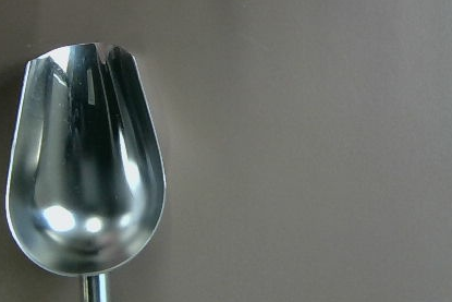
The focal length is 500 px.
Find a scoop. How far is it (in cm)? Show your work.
Location: (87, 181)
Opposite edges: (8, 183), (162, 204)
Size in pixels = sqrt((162 - 8)^2 + (204 - 183)^2) = 155 px
Physical size ≈ 9.6 cm
Depth = focal length * physical size / size in pixels = 500 * 9.6 / 155 = 31.0 cm
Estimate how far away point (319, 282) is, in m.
0.36
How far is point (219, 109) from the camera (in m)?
0.35
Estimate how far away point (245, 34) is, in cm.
35.4
